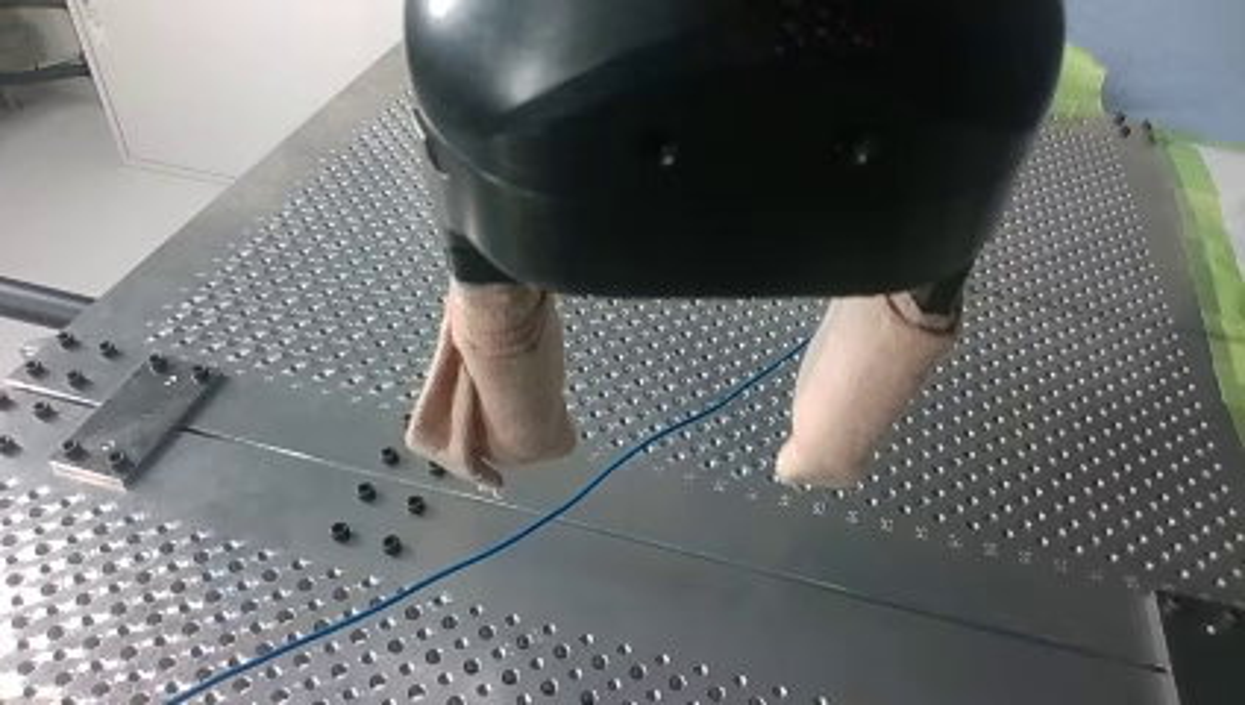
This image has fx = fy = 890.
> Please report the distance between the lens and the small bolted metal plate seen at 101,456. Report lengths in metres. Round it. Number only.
0.52
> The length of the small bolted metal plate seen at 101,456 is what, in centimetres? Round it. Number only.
10
